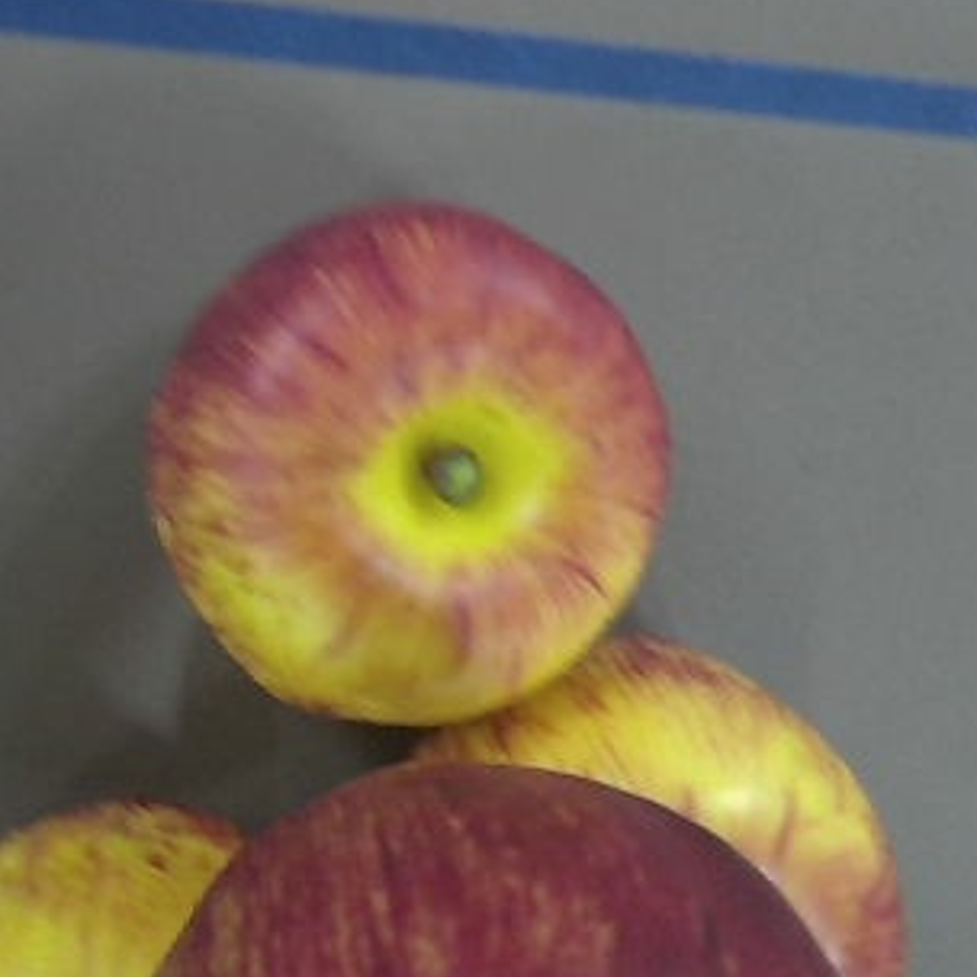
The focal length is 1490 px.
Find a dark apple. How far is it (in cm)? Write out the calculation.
Pixel: (451, 907)
Edges: (197, 911), (792, 911)
Apparent size = 792 - 197 = 595 px
Real size ~ 5.7 cm
Distance from the camera = focal length * real size / apparent size = 1490 * 5.7 / 595 = 14.3 cm
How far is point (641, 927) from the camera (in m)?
0.130
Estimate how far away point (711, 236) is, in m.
0.257
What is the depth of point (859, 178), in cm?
26.3
